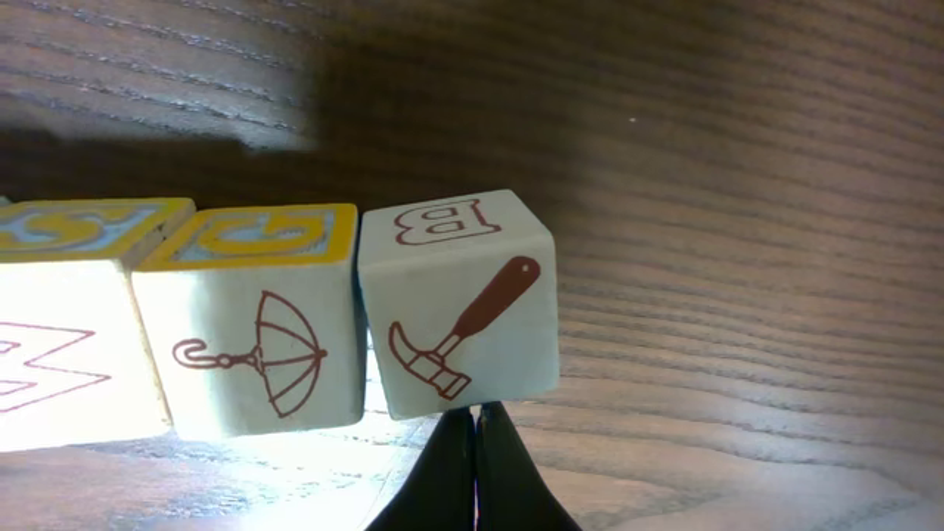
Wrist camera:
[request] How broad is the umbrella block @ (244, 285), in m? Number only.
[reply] 0.030
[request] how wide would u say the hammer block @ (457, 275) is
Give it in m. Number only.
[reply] 0.029
